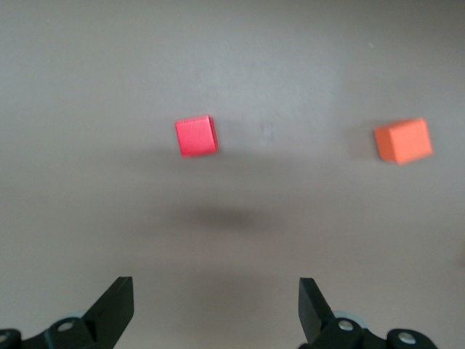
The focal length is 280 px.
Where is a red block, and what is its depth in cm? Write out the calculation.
Pixel: (196, 134)
Endpoints: (192, 117), (199, 155)
Span in pixels = √((199 - 192)² + (155 - 117)²) = 39 px
Real span ≈ 5.1 cm
Depth = focal length · real span / span in pixels = 280 · 5.1 / 39 = 36.6 cm
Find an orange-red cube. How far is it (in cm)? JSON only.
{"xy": [402, 139], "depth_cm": 38.6}
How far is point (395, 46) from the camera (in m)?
0.406
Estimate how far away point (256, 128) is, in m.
0.427
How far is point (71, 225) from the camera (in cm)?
45.3
